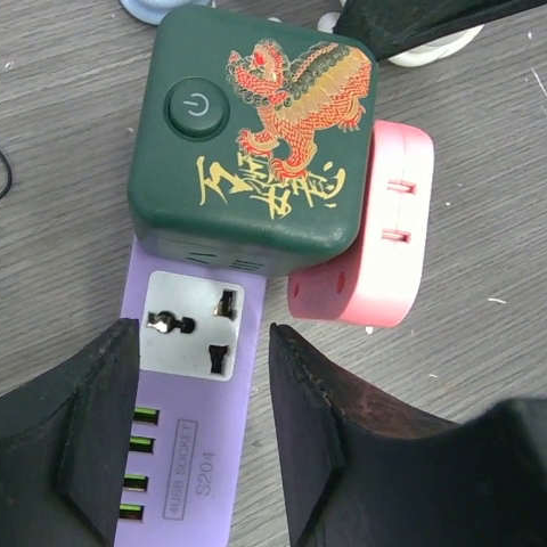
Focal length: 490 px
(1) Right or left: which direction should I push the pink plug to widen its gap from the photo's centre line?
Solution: Right
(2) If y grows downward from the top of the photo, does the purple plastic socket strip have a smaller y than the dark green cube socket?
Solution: No
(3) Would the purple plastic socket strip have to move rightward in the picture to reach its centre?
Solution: Yes
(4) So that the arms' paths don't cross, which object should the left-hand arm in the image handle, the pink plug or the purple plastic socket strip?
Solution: The purple plastic socket strip
